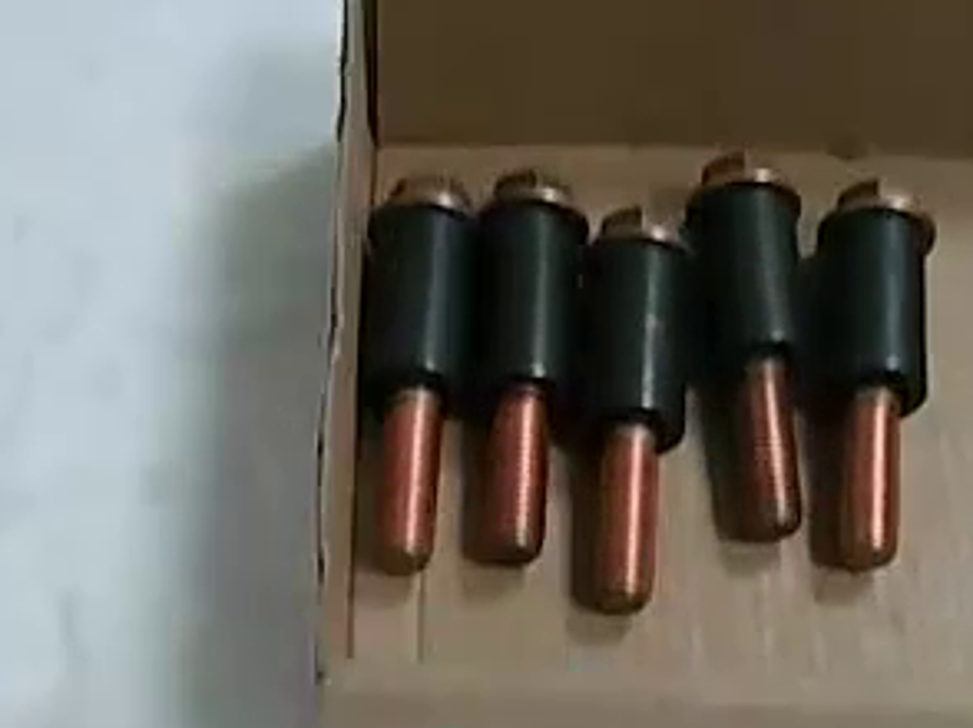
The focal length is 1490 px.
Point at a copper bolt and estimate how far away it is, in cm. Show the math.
Position in the image: (398, 481)
Edge pixels: (399, 574), (412, 393)
Size in the image = √((412 - 399)² + (574 - 393)²) = 181 px
Actual size ≈ 3.0 cm
Depth = focal length · actual size / size in the image = 1490 · 3.0 / 181 = 24.7 cm
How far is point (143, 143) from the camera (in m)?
0.294
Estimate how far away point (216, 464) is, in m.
0.256
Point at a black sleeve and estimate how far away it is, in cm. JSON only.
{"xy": [415, 306], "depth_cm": 25.1}
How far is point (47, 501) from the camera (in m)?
0.250
